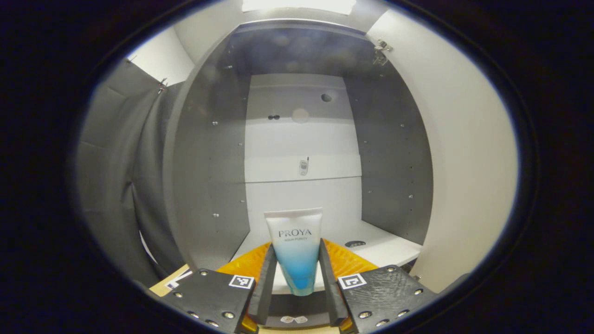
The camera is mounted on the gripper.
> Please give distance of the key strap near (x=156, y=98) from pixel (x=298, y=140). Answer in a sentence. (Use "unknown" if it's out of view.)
unknown
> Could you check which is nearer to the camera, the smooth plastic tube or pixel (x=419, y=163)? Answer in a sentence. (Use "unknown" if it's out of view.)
I'd say the smooth plastic tube.
